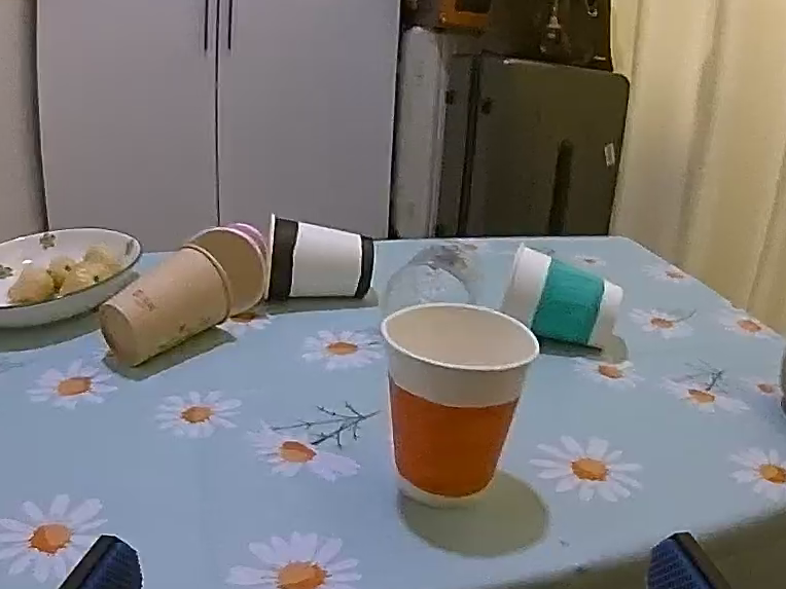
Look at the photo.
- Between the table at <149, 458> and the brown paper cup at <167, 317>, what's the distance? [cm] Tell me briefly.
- Roughly 12.5 centimeters.
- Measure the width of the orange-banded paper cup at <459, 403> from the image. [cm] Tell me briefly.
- Best guess: 6.5 centimeters.
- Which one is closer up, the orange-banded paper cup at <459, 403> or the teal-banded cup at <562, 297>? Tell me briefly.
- The orange-banded paper cup is closer to the camera.
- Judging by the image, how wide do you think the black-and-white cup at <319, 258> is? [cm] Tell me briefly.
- About 9.1 centimeters across.
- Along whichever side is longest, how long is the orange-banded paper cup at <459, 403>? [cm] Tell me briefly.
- It's 10.2 centimeters long.
